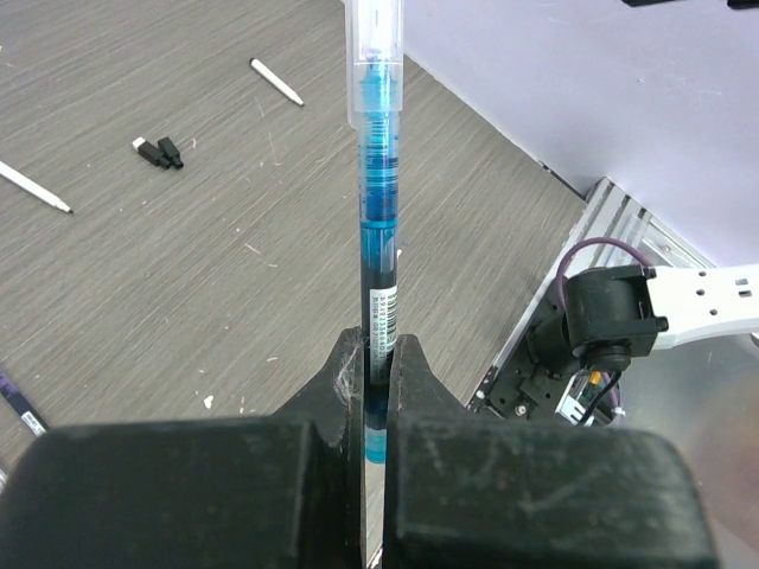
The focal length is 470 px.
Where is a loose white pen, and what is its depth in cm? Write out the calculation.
Position in the image: (275, 81)
Opposite edges: (250, 60), (302, 105)
Size in the image = √((302 − 250)² + (105 − 60)²) = 69 px
True size ≈ 8.3 cm
Depth = focal length × true size / size in the image = 470 × 8.3 / 69 = 56.5 cm
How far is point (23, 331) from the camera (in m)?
0.37
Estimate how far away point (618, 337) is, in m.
0.39
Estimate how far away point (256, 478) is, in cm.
3.6
